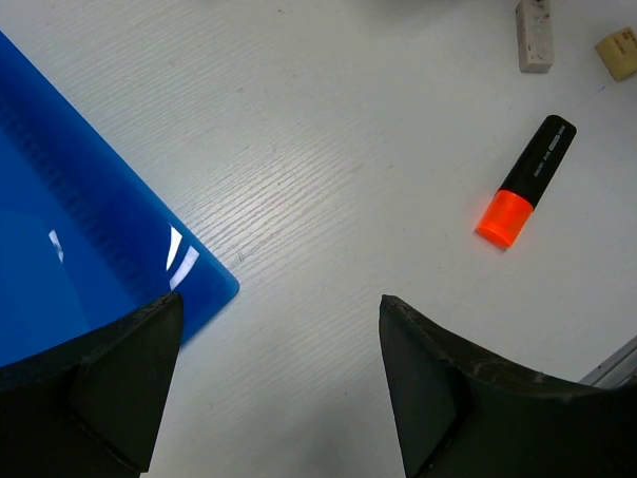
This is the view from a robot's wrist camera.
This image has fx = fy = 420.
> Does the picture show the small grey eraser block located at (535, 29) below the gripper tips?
no
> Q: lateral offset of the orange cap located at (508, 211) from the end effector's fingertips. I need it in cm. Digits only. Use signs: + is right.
+15.0
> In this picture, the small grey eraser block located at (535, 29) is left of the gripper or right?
right
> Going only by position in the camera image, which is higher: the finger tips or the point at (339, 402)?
the finger tips
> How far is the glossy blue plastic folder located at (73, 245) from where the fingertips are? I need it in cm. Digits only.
17.7
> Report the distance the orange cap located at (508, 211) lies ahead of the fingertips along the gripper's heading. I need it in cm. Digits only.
12.0
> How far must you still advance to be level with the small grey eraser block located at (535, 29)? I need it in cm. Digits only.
24.4
